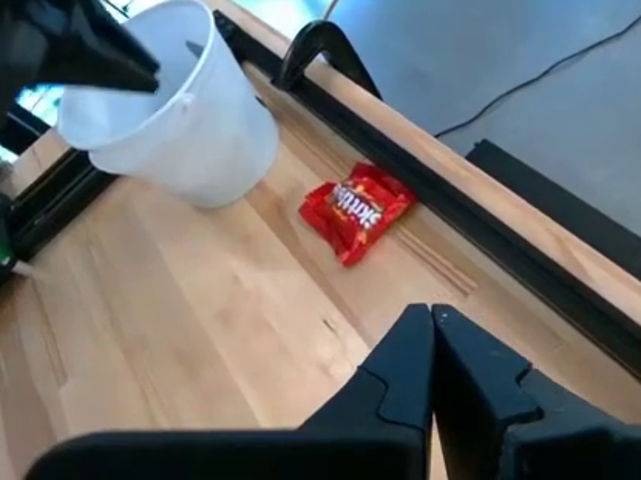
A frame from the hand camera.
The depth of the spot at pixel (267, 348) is 0.36 meters.
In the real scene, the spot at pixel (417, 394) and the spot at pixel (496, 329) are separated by 0.24 meters, point to point.
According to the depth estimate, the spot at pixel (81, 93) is 0.43 meters from the camera.
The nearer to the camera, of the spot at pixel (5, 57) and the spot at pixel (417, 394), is the spot at pixel (417, 394).
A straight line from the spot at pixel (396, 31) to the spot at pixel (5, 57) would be 1.73 meters long.
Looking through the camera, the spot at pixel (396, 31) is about 1.80 meters away.
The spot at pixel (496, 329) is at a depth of 0.29 meters.
